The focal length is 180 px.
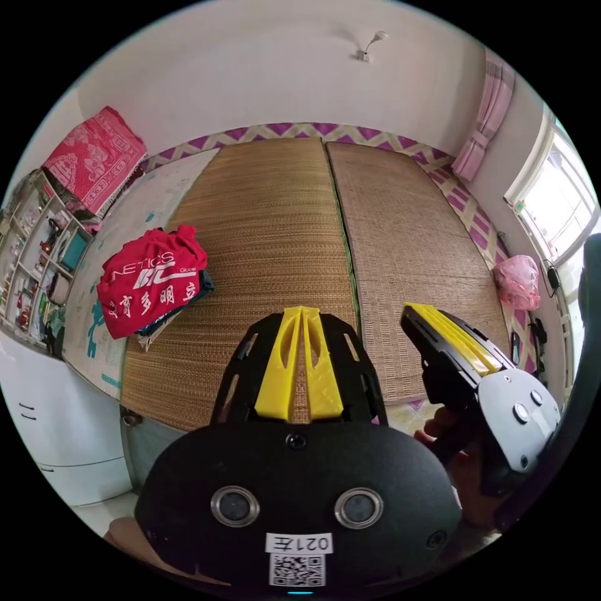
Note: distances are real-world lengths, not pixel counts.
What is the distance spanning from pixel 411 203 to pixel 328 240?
30.47 inches

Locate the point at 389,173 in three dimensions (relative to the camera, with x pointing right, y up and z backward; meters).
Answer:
(0.716, 1.084, -1.095)

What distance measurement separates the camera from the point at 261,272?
2.281ft

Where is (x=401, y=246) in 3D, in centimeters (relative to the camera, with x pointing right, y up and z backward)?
(50.3, 29.8, -78.3)

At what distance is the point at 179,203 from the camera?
36.20 inches

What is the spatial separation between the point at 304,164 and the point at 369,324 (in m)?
1.19

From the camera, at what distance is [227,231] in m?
0.79

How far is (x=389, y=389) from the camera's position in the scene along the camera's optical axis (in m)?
0.54

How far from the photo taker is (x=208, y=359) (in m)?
0.57

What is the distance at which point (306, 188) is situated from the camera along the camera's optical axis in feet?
3.01

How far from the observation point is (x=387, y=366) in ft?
1.87

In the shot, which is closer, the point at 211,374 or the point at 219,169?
the point at 211,374

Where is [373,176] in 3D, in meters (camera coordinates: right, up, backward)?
(0.533, 0.969, -1.049)

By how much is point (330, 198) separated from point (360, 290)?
23.07 inches

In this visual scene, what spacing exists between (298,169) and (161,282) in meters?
1.13

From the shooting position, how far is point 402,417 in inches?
19.55

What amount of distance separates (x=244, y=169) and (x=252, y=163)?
113mm

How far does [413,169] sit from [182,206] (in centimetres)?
200.0

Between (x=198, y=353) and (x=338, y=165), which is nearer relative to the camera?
(x=198, y=353)

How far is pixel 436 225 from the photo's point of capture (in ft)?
2.89

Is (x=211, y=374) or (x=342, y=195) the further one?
(x=342, y=195)
